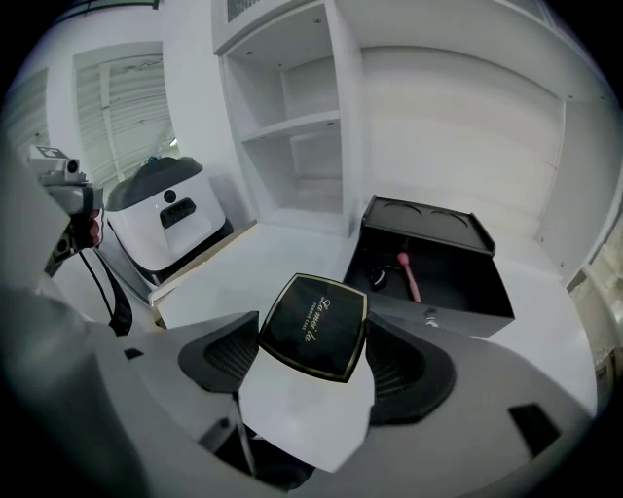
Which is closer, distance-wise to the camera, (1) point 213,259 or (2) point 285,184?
(1) point 213,259

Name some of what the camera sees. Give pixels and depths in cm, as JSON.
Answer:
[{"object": "black square compact", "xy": [314, 321], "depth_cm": 9.7}, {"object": "pink stick", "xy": [408, 274], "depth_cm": 21.5}]

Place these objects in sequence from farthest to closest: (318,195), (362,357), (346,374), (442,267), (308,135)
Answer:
(318,195)
(308,135)
(442,267)
(362,357)
(346,374)

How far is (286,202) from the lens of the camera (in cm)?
53.0

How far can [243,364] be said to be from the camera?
76mm

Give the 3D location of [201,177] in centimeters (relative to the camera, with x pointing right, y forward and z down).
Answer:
(-52.6, 57.2, -32.4)

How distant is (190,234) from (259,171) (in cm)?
46.1

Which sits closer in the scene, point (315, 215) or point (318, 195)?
point (315, 215)

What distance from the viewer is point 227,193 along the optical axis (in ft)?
2.813

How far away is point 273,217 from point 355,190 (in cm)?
26.8

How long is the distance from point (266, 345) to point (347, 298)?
67mm

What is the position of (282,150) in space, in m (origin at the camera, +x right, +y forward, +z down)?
(-0.098, 0.452, -0.328)

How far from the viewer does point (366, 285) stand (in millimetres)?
227

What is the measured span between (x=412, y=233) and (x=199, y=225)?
0.790 m

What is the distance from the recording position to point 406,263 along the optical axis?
233 mm

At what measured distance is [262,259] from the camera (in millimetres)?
318

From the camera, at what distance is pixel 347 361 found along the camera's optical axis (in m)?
0.081

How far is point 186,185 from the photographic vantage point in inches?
19.91
